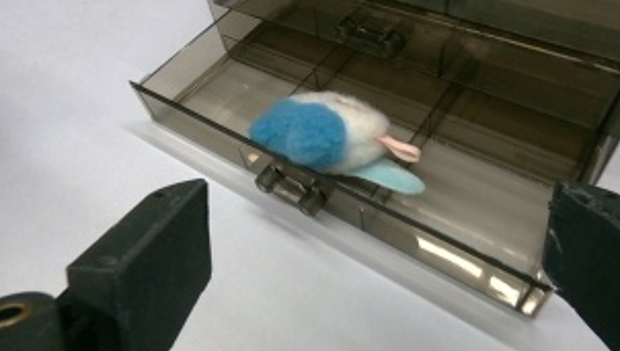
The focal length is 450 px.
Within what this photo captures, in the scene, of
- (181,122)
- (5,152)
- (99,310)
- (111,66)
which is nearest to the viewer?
(99,310)

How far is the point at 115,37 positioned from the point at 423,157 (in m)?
0.245

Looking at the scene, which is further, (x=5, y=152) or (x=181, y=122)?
(x=5, y=152)

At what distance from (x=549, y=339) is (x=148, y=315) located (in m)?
0.155

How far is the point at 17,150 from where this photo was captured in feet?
0.898

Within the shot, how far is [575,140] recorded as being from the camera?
0.717ft

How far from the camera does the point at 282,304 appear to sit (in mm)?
190

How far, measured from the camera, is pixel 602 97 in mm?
164

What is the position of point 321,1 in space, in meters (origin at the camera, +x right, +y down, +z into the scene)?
(0.006, -0.086, 0.220)

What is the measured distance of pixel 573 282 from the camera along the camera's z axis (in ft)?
0.275

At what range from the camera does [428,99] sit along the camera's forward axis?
250mm

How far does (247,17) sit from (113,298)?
9.97 inches

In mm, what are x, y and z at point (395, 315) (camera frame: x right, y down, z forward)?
(35, 57, 180)

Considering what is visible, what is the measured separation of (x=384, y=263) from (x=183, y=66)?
0.166 meters

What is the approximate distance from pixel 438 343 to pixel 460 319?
0.014 metres

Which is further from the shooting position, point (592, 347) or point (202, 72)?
point (202, 72)

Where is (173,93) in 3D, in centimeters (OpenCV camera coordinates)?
(-8.1, -4.9, 27.2)

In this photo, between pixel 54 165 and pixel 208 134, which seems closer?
pixel 208 134

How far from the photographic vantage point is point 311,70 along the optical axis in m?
0.278

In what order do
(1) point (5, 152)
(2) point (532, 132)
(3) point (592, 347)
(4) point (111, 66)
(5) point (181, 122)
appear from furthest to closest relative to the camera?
1. (4) point (111, 66)
2. (1) point (5, 152)
3. (5) point (181, 122)
4. (2) point (532, 132)
5. (3) point (592, 347)

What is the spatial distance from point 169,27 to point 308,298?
0.241 meters

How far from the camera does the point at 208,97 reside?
0.279 metres

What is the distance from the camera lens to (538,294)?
0.153m
